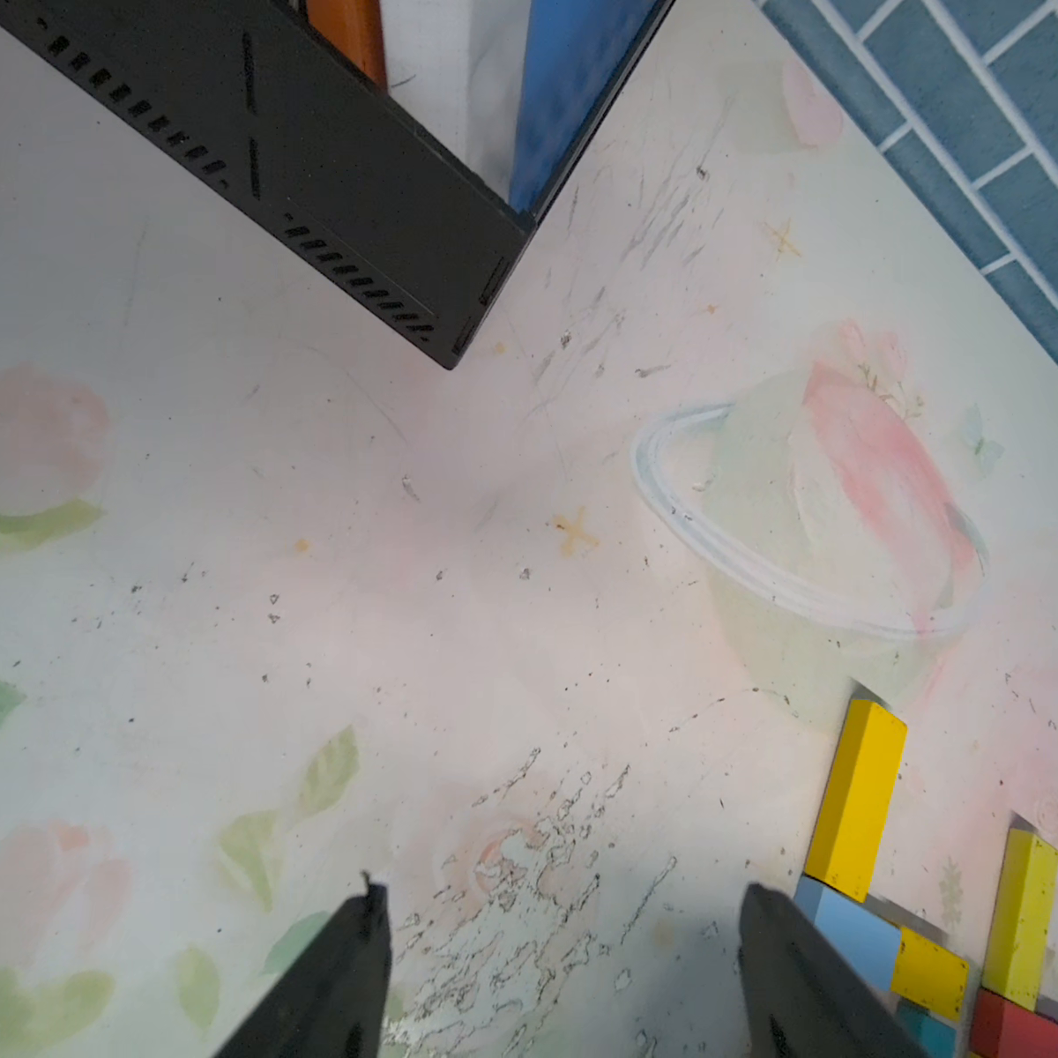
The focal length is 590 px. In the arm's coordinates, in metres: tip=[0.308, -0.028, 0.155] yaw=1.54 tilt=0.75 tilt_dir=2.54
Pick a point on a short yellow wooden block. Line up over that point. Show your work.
Short yellow wooden block: at (874, 733)
Spot straight below the gripper: (394, 755)
Offset right in the image ≈ 0.241 m
Offset up in the image ≈ -0.005 m (as if seen from straight overhead; perspective puts the point's pixel above the landing spot)
Image right, in the arm's axes = (cos(yaw), sin(yaw)) = (cos(1.54), sin(1.54)) = (0.031, 1.000)
Image up, in the arm's axes = (-sin(yaw), cos(yaw)) = (-1.000, 0.031)
Move = offset right * image right + offset up * image up = 0.241 * (0.031, 1.000) + (-0.005) * (-1.000, 0.031) = (0.012, 0.241) m
Goal = tip + move = (0.308, -0.028) + (0.012, 0.241) = (0.320, 0.213) m
Distance to move = sqrt(0.012^2 + 0.241^2) = 0.241 m
Lined up before the move (within 0.02 m)? 0.241 >= 0.02, so no
